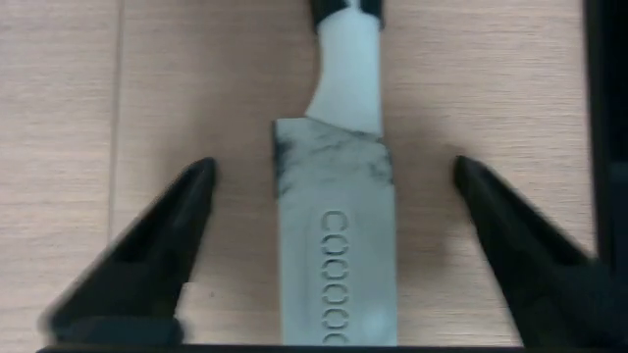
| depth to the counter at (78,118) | 14 centimetres. |
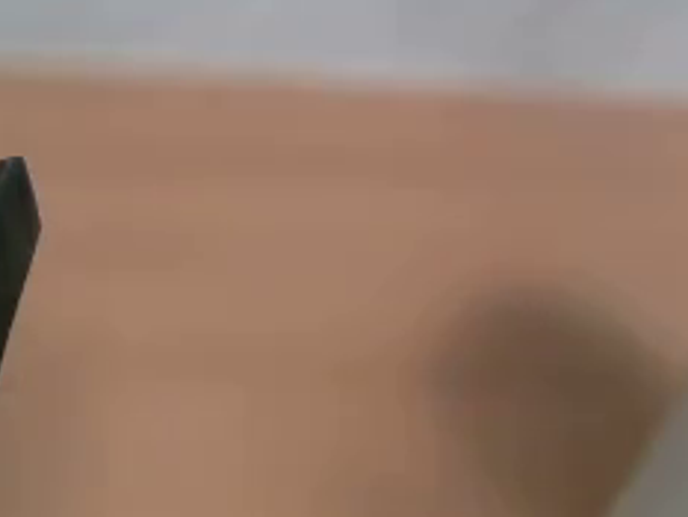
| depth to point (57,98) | 72 centimetres. |
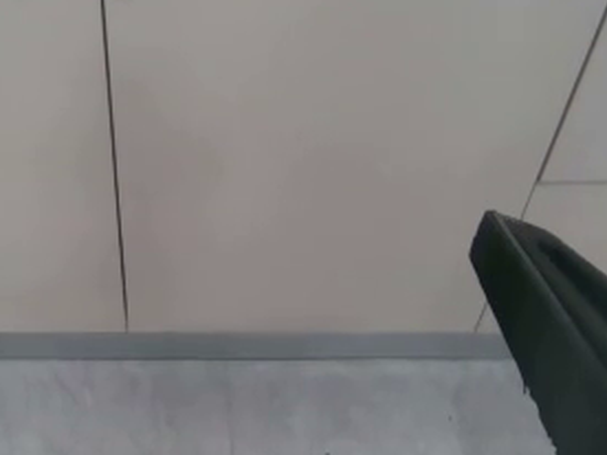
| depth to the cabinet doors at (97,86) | 60 centimetres. |
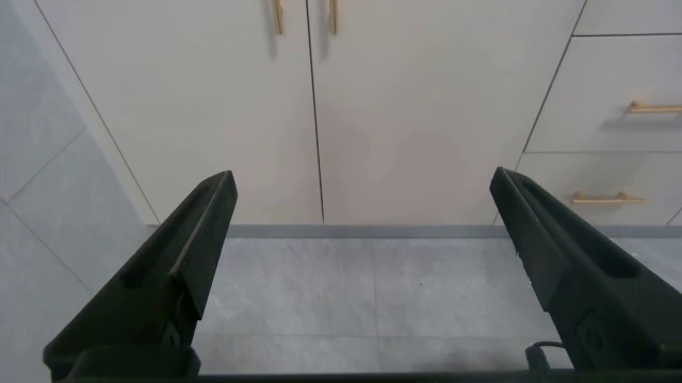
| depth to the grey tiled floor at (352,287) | 85 centimetres. |
